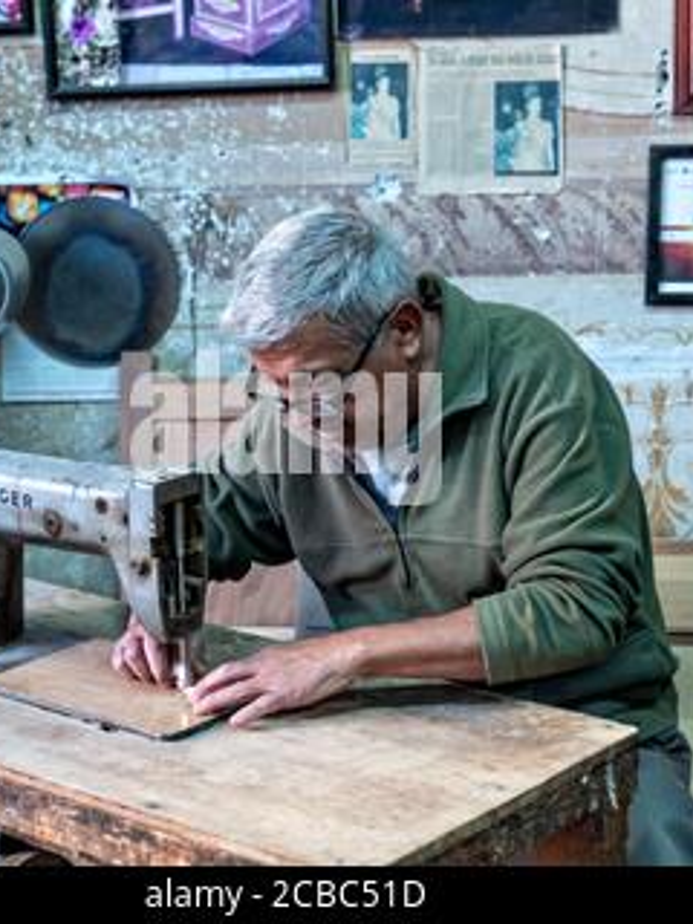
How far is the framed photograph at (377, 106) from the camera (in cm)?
313.3
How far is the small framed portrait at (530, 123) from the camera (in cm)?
310.5
